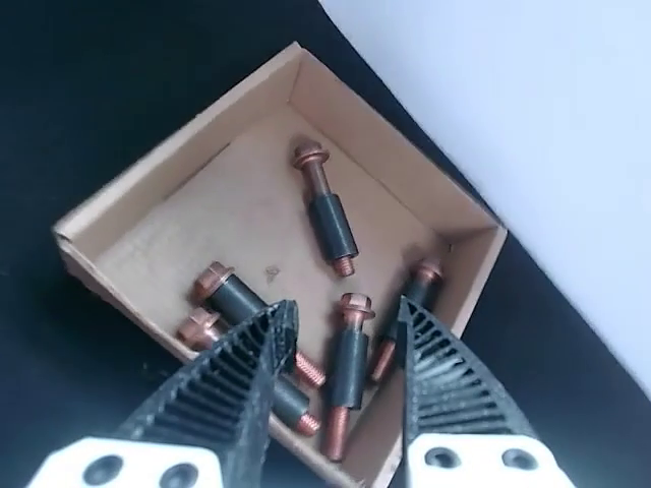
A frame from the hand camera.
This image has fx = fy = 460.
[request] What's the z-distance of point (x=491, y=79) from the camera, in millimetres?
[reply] Point (x=491, y=79) sits about 282 millimetres away.
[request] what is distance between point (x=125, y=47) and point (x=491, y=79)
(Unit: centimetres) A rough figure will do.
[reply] Roughly 22 centimetres in a straight line.
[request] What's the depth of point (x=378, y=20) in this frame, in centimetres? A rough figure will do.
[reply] 31 centimetres.
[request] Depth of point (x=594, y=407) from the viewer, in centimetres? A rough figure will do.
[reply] I'd say 30 centimetres.
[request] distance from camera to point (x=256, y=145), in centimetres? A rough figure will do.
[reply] Depth: 27 centimetres.
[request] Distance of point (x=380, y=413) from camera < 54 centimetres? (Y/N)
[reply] Y
